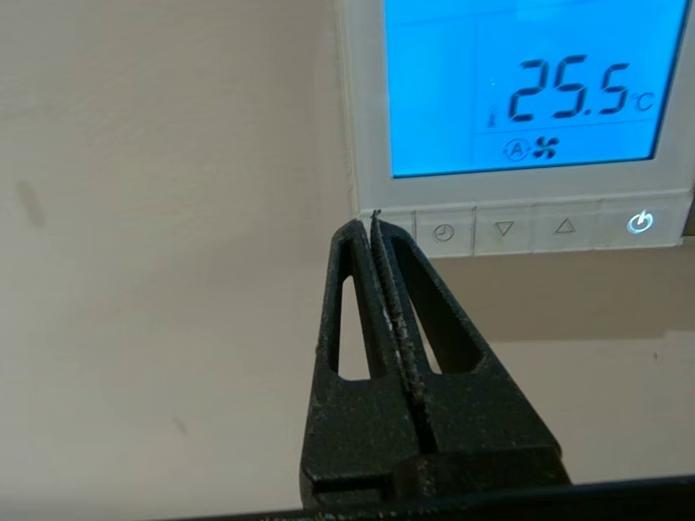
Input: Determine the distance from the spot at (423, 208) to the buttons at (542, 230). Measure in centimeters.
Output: 3.1 centimetres
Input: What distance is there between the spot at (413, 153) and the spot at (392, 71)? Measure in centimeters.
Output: 2.0 centimetres
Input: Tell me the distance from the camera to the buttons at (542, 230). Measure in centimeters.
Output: 12.6 centimetres
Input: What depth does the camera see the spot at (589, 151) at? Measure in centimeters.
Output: 11.6 centimetres
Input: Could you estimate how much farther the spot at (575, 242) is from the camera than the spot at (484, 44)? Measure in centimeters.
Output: 2.0 centimetres
